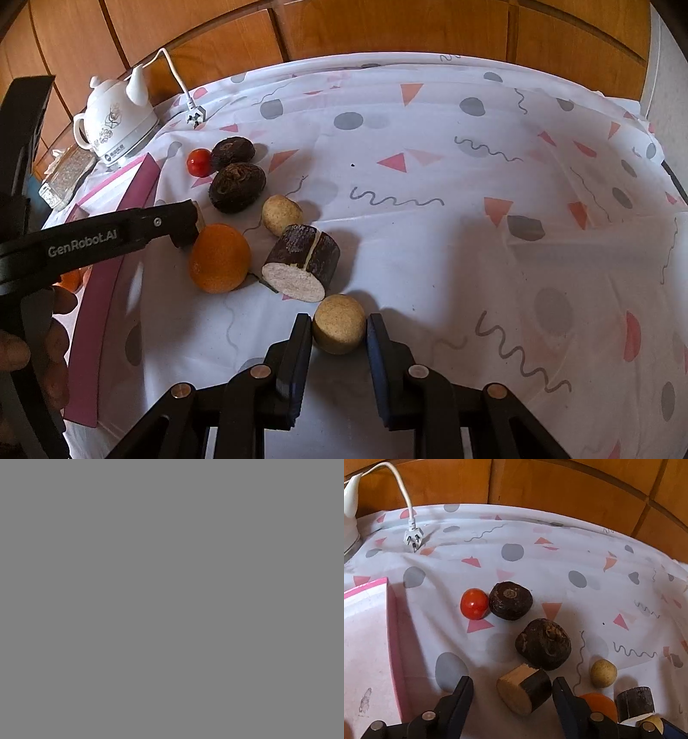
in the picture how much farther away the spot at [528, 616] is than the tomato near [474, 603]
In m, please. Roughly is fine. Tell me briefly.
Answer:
It's 0.03 meters farther away.
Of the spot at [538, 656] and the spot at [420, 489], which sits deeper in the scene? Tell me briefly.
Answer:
The spot at [420, 489], it's more distant.
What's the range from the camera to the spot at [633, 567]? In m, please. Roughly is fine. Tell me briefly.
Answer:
I'd estimate 0.29 meters.
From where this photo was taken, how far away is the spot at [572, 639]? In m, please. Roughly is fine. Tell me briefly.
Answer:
It's about 0.18 meters away.
